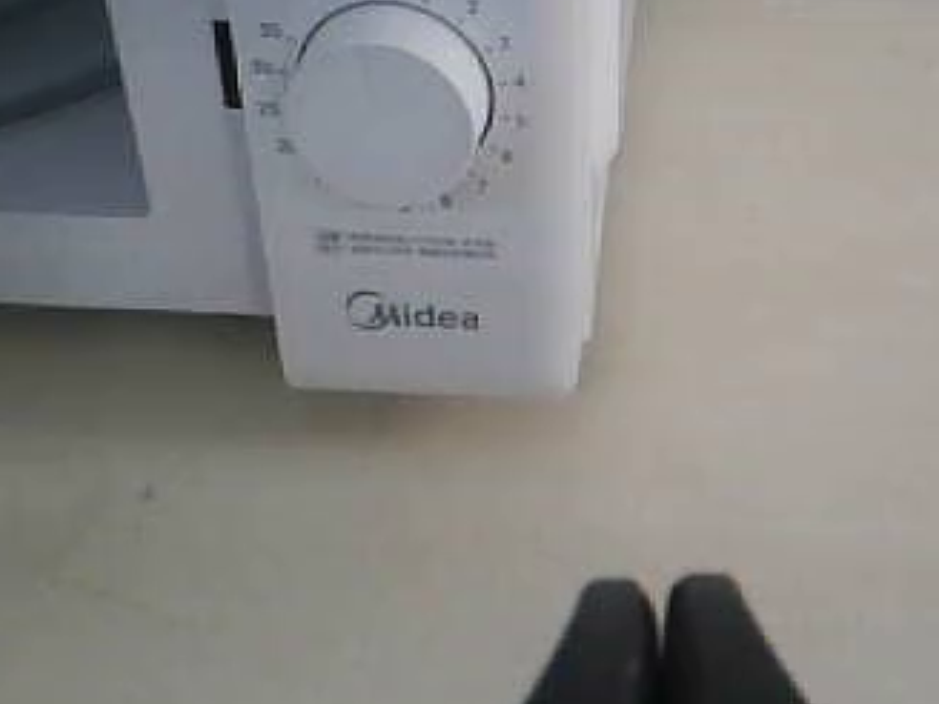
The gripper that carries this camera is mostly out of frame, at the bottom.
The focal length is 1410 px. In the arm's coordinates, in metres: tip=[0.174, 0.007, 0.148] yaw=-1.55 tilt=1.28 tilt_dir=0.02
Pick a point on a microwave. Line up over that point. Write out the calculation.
Microwave: pixel (553, 221)
Where the gripper would land: below the image
Offset right in the image ≈ -0.025 m
Offset up in the image ≈ 0.212 m
Image right, in the arm's axes = (cos(yaw), sin(yaw)) = (cos(-1.55), sin(-1.55)) = (0.021, -1.000)
Image up, in the arm's axes = (-sin(yaw), cos(yaw)) = (1.000, 0.021)
Move = offset right × image right + offset up × image up = -0.025 × (0.021, -1.000) + 0.212 × (1.000, 0.021) = (0.211, 0.029) m
Goal = tip + move = (0.174, 0.007) + (0.211, 0.029) = (0.385, 0.036) m
Length of the move = √(0.211² + 0.029²) = 0.213 m
Lined up before moving (within 0.02 m)? 0.213 ≥ 0.02, so no
